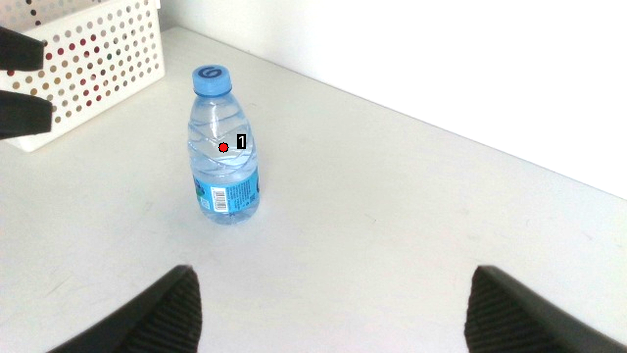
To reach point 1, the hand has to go left.
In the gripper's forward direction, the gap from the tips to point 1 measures 291 mm.
